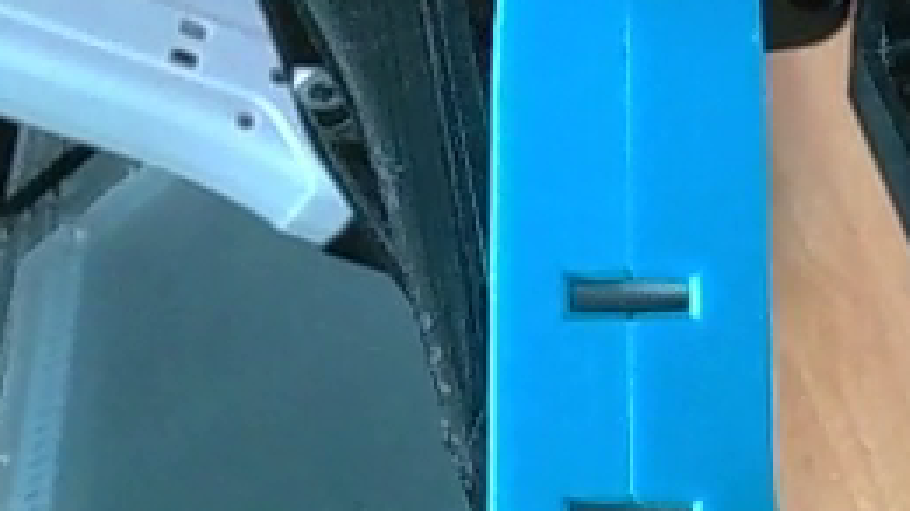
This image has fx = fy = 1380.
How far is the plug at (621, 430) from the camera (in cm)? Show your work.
Real size ≈ 1.6 cm
Endpoints: (491, 430), (771, 430)
Size in pixels = 771 − 491 = 280 px
Depth = focal length × real size / size in pixels = 1380 × 1.6 / 280 = 7.9 cm
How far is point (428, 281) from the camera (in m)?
0.107
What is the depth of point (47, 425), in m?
0.836
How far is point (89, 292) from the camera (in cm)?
88.9
